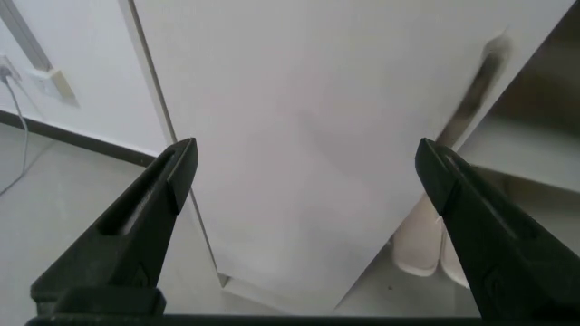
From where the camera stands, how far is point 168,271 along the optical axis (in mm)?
787

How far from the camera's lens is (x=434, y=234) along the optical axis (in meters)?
0.514

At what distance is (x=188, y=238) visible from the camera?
0.844 metres

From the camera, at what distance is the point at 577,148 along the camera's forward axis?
299 mm

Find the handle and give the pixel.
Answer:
(471, 95)

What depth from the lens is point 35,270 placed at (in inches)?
30.94
